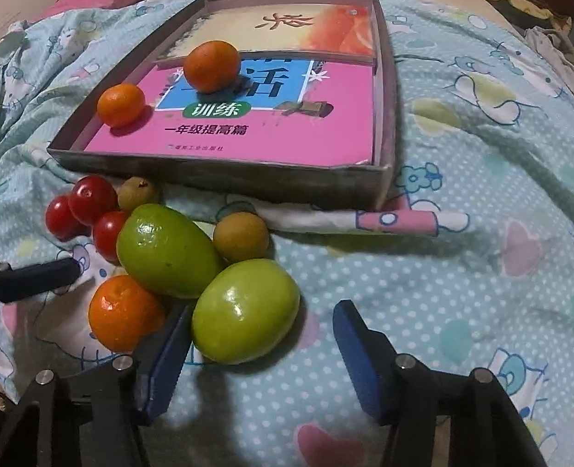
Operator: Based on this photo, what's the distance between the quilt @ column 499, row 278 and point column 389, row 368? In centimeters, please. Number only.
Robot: 8.2
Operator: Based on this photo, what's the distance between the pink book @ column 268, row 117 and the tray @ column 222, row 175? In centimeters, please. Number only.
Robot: 6.4
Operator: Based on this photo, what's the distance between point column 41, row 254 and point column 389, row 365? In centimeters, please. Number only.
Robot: 21.9
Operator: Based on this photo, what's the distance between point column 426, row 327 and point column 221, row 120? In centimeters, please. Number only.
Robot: 16.6
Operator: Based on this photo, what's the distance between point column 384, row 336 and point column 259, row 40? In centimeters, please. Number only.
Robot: 24.5
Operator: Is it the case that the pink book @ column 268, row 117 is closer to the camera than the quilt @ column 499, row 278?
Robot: No.
